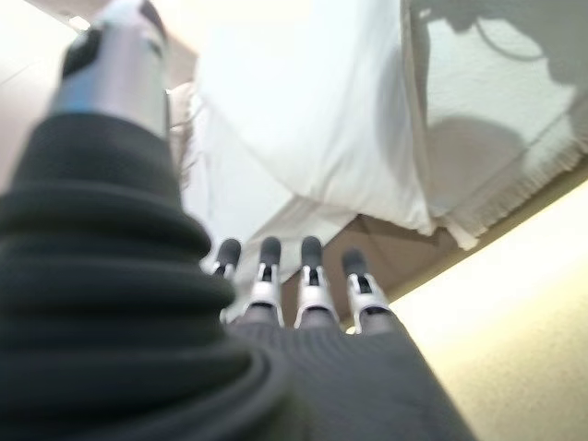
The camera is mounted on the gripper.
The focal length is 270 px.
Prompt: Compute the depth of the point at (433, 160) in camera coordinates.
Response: 43.7 cm

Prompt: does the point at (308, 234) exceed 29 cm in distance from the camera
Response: Yes

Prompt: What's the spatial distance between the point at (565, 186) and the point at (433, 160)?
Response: 21.6 cm

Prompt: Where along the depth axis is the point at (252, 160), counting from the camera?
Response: 75.8 cm

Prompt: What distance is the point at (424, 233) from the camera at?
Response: 49.2 cm

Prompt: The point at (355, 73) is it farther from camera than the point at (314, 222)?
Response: No

